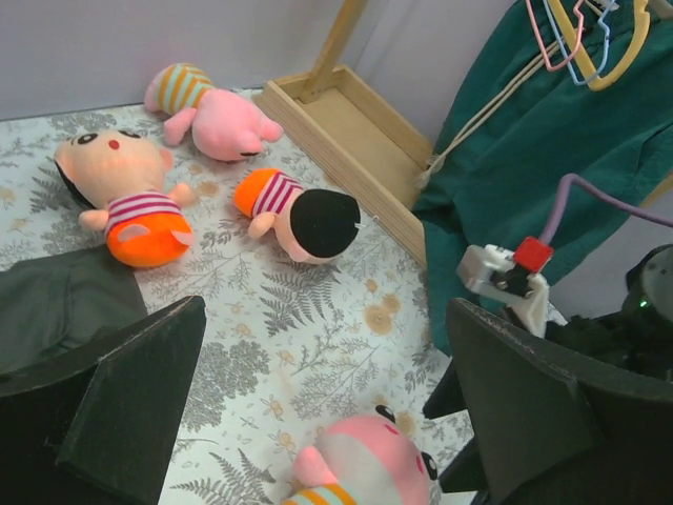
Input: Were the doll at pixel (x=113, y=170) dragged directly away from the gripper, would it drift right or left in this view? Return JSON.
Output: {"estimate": "left"}
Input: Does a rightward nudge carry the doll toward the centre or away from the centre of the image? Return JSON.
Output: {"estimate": "toward the centre"}
